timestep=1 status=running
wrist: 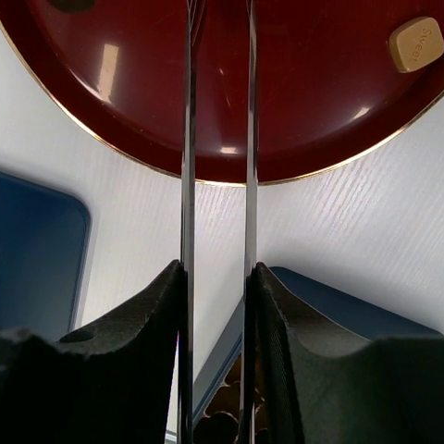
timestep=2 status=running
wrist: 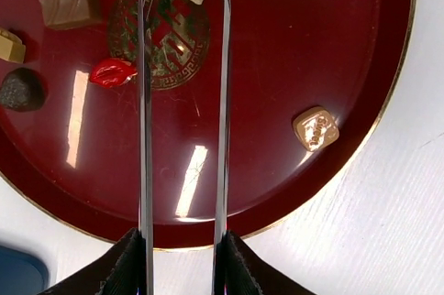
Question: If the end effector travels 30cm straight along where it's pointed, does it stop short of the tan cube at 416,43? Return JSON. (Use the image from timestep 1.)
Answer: {"result": false}

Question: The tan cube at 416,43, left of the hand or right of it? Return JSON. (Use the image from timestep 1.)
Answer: {"result": "right"}

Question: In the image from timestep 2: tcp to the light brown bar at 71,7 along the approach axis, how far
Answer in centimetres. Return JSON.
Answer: {"result_cm": 14.9}

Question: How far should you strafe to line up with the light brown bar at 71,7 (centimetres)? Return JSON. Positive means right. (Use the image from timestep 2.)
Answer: {"right_cm": -7.2}

